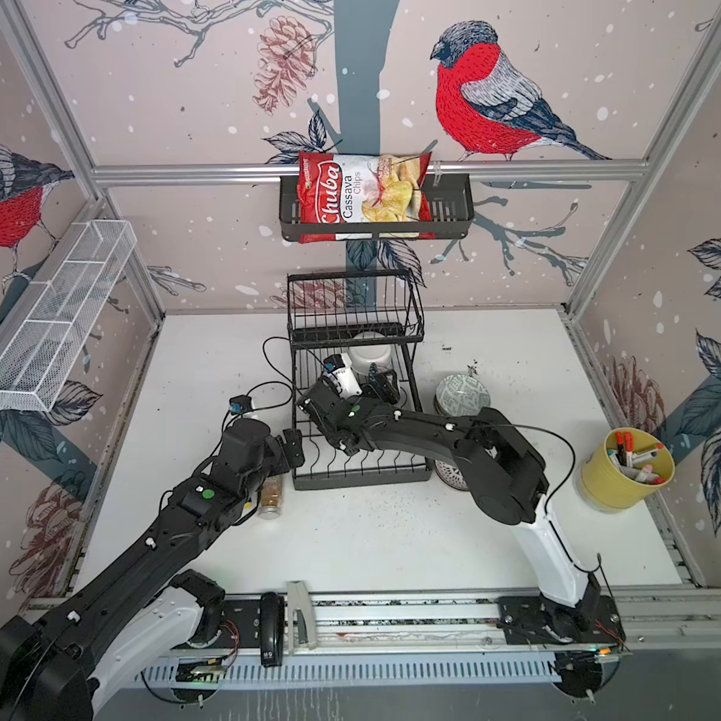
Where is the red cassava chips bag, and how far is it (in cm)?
(333, 188), 89.3 cm
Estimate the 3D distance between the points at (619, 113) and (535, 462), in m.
0.757
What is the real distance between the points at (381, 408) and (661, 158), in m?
0.801
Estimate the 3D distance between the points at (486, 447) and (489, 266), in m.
0.696
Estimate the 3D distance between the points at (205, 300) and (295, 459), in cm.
67.0
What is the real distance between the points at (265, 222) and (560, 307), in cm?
86.5
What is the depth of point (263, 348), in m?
0.758
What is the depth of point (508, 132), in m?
0.911
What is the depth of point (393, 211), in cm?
89.0
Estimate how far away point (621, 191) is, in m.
0.998
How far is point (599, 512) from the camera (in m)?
0.870
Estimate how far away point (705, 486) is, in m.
0.826
